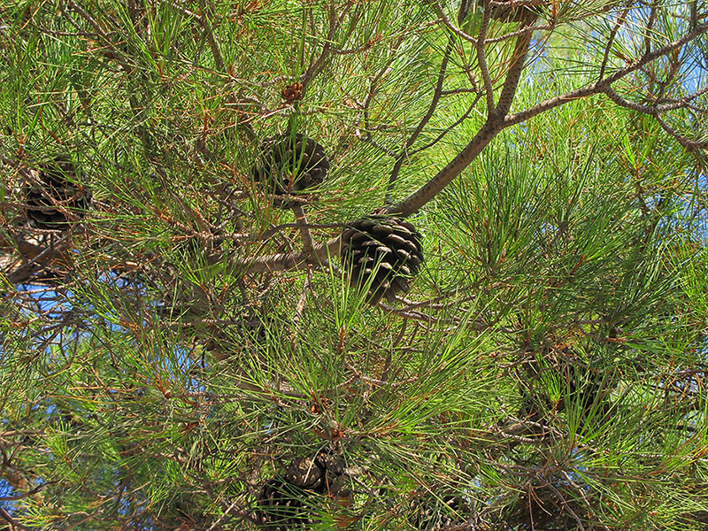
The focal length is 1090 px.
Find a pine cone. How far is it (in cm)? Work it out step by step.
Pixel: (381, 255)
Edges: (364, 219), (400, 291)
Size in the image = √((400 − 364)² + (291 − 219)²) = 80 px
Actual size ≈ 7.3 cm
Depth = focal length × actual size / size in the image = 1090 × 7.3 / 80 = 99.5 cm
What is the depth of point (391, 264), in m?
0.979
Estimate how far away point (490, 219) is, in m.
1.035
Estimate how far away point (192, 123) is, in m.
0.987
